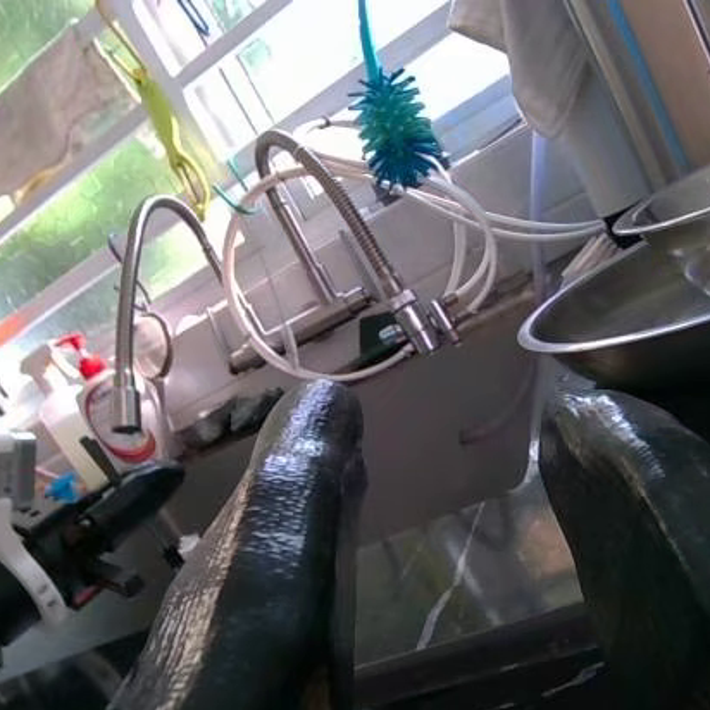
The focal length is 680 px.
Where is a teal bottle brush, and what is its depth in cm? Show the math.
Pixel: (400, 142)
Opposite edges: (352, 108), (414, 83)
Apparent size = √((414 − 352)² + (108 − 83)²) = 67 px
Real size ≈ 5.2 cm
Depth = focal length × real size ÷ apparent size = 680 × 5.2 ÷ 67 = 52.8 cm
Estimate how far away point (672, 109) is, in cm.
36.4
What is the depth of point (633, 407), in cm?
8.3
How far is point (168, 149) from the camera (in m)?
0.72
